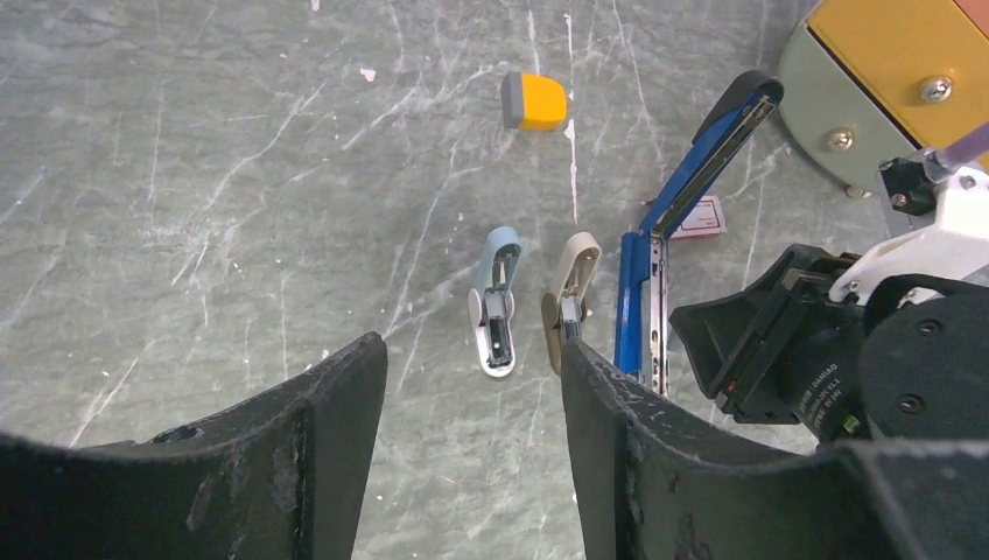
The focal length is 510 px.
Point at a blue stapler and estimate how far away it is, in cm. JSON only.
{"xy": [750, 99], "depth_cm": 32.9}
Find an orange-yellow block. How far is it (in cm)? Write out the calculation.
Position in the image: (533, 96)
Opposite edges: (502, 101), (566, 101)
Size in pixels = 566 − 502 = 64 px
True size ≈ 5.5 cm
Depth = focal length × true size / size in pixels = 510 × 5.5 / 64 = 43.8 cm
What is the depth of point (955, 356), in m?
0.146
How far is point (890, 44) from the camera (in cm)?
41.3
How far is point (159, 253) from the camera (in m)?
0.323
